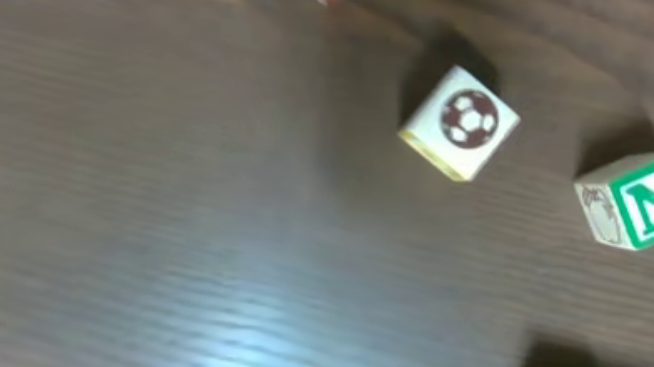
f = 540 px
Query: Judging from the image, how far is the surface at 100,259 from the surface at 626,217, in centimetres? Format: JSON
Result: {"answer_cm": 21}
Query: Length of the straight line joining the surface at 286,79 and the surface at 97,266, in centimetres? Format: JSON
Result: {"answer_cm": 11}
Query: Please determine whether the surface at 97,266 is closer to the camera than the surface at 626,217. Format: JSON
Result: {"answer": false}
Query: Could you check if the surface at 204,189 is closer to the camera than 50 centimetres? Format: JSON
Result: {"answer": true}
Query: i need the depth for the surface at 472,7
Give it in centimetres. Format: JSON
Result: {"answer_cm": 23}
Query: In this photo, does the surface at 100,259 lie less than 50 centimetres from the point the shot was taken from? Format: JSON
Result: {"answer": true}
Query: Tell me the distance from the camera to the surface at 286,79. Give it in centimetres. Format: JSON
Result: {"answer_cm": 23}
